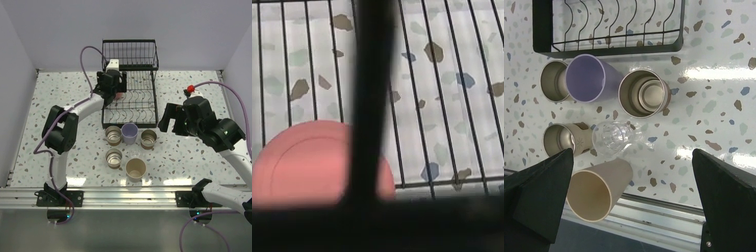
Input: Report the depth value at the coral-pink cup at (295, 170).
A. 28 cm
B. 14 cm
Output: B
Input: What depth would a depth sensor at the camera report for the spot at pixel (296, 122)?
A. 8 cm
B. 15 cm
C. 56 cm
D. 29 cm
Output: D
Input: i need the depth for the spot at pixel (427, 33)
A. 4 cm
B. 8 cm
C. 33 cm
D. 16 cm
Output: C
